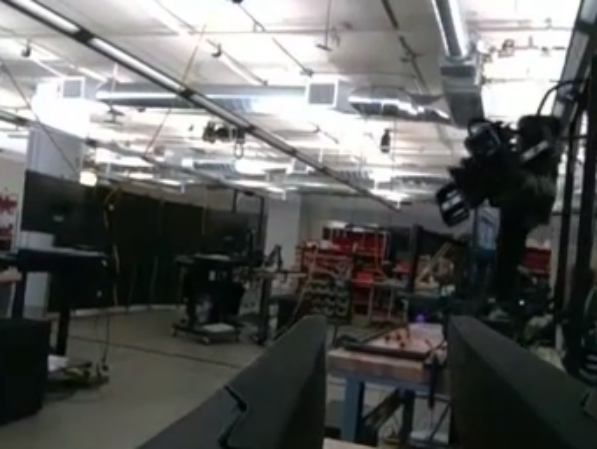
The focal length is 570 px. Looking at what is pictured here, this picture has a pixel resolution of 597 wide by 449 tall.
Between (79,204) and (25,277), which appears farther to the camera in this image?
(79,204)

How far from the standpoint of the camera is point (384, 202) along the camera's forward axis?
18.258 ft

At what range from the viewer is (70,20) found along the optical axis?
4.53m

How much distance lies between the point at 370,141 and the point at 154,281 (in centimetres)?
248.9

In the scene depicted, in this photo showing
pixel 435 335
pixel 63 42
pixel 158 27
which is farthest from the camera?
pixel 63 42

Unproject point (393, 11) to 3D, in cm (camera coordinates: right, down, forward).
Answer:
(64.4, -143.8, 384.7)

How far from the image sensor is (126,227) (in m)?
5.52

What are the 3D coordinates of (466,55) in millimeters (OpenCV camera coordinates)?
(1146, -1149, 3816)

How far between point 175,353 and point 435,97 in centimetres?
329.4

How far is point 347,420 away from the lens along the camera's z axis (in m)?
1.75

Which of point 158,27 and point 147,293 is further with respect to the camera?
point 147,293

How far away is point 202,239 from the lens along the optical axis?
18.854 feet

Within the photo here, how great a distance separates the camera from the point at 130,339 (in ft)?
17.67

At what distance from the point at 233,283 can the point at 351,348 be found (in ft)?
12.57

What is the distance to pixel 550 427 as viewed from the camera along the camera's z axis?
0.06 m

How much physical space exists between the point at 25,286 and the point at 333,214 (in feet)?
9.40

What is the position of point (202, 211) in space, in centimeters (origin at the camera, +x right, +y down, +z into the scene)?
(-95.6, -12.6, 581.4)

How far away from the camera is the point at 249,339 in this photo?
18.105 feet

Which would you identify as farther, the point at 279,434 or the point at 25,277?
the point at 25,277

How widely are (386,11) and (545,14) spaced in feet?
3.40

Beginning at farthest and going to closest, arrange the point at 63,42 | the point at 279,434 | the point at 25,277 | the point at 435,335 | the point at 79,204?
the point at 63,42 > the point at 79,204 > the point at 25,277 > the point at 435,335 > the point at 279,434

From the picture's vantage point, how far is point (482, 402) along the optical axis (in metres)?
0.08

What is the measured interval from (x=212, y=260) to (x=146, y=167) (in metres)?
1.14
